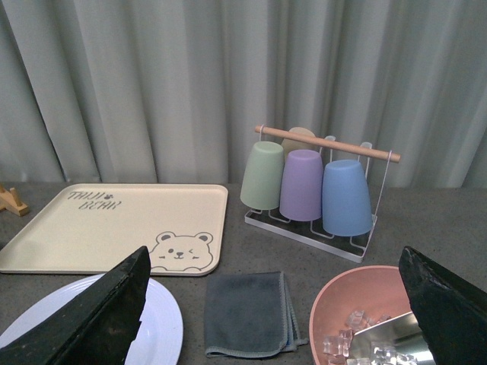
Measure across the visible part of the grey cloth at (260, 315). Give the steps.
Real size ≈ 12.2 cm
Endpoints: (204, 318), (293, 314)
Apparent size = √((293 − 204)² + (318 − 314)²) = 89 px
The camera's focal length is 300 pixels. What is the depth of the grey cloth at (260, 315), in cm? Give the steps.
Distance = focal length × real size ÷ apparent size = 300 × 12.2 ÷ 89 = 41.1 cm
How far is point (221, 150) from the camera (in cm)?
71.3
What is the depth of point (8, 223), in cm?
61.6
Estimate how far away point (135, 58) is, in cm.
60.6
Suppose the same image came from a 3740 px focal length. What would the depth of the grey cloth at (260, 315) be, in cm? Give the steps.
Distance = focal length × real size ÷ apparent size = 3740 × 12.2 ÷ 89 = 512.7 cm
